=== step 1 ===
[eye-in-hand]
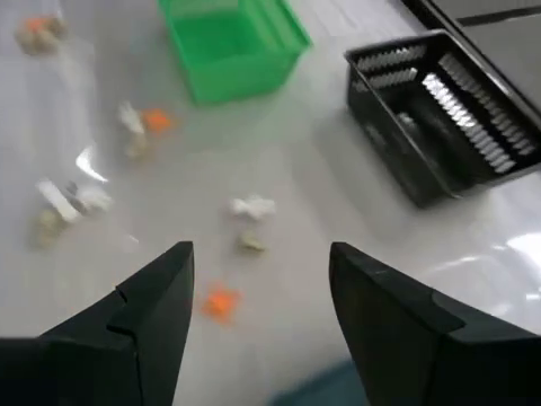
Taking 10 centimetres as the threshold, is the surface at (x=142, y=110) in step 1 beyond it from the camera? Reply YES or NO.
YES
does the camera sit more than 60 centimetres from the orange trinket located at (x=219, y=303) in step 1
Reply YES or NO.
NO
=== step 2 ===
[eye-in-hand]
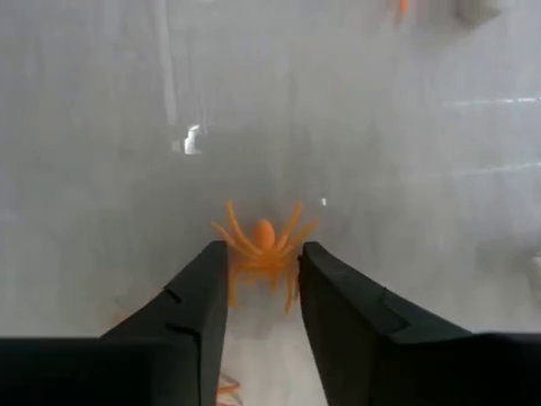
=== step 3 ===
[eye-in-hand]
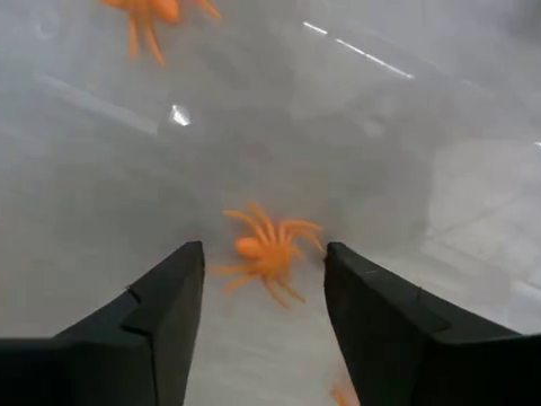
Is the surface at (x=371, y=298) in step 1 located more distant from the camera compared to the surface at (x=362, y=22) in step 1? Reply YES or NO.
NO
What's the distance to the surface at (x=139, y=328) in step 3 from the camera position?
Maybe 5.8 centimetres.
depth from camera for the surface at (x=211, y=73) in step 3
About 9.5 centimetres.
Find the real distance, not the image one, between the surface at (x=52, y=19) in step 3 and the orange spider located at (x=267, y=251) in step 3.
My estimate is 8.4 centimetres.
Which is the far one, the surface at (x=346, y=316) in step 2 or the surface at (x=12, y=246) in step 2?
Farther: the surface at (x=12, y=246) in step 2
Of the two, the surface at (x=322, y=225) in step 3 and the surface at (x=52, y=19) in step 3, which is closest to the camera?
It looks like the surface at (x=52, y=19) in step 3 is nearer.
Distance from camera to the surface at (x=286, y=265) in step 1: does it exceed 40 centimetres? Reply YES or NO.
NO
